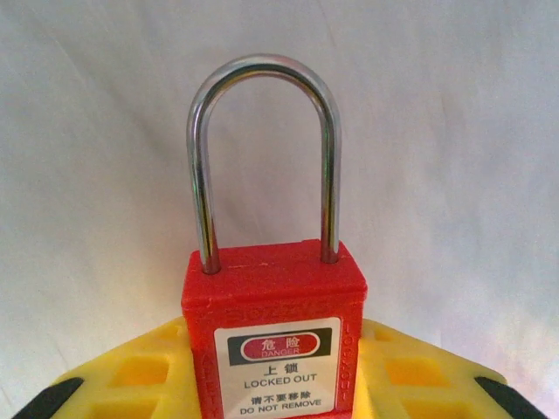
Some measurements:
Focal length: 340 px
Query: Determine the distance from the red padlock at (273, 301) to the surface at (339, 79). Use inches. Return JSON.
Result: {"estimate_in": 2.4}
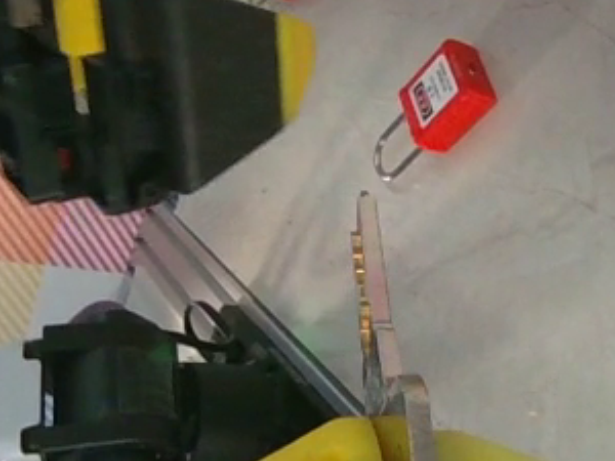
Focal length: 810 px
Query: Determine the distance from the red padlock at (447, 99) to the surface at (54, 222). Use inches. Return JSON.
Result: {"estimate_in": 18.2}
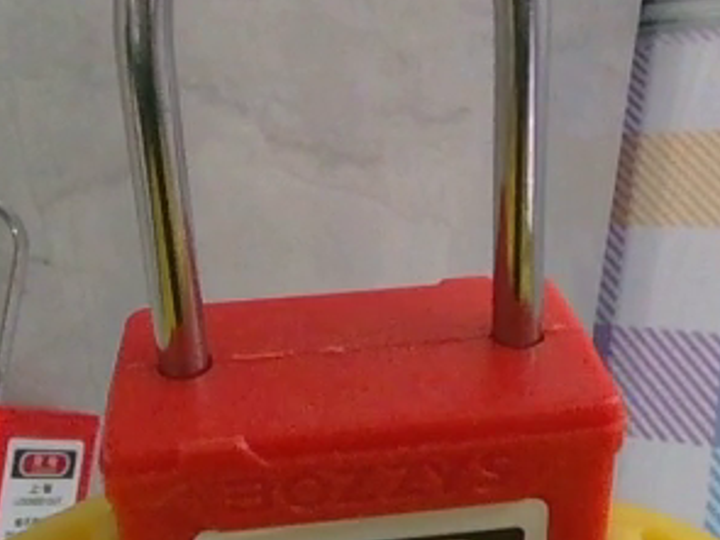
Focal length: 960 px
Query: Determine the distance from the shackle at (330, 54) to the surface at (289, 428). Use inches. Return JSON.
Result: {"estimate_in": 14.6}
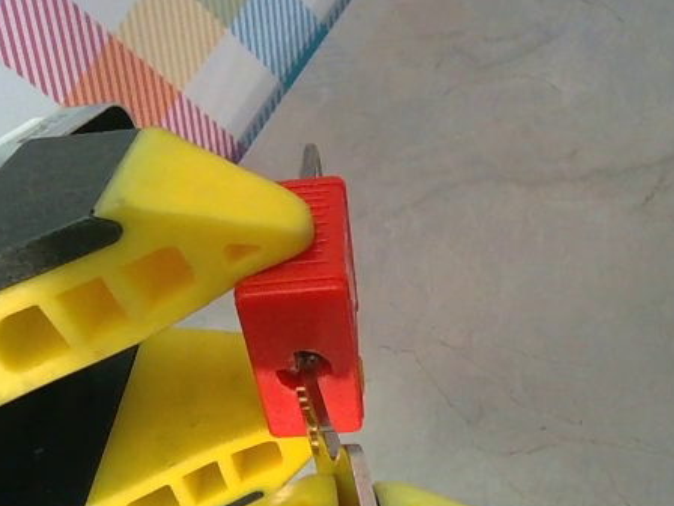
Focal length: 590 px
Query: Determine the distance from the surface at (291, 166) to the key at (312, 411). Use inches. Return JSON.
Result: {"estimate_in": 18.0}
